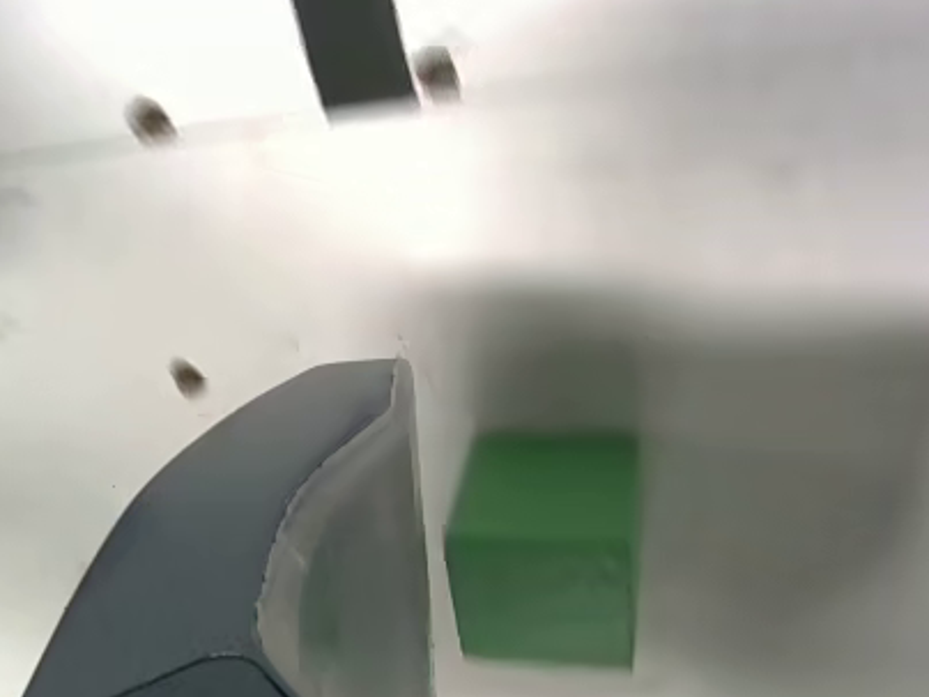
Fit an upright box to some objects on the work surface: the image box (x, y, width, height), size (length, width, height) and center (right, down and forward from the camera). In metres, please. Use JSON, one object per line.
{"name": "green cube", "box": [446, 435, 193, 232], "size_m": [0.039, 0.036, 0.040], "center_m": [0.021, 0.044, 0.209]}

